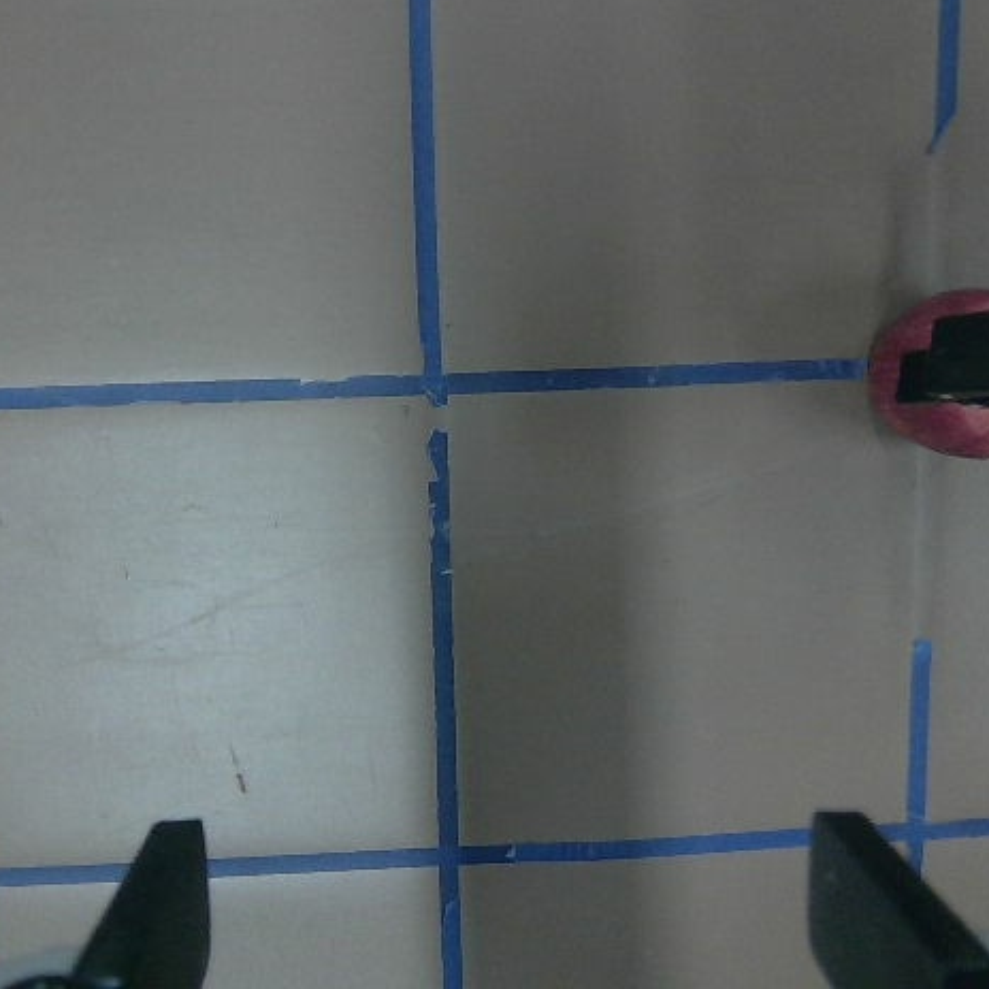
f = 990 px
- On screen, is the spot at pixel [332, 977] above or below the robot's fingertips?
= below
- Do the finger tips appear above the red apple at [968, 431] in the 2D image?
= no
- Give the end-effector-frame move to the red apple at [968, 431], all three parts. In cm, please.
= right by 21.7, up by 4.9 and forward by 27.0
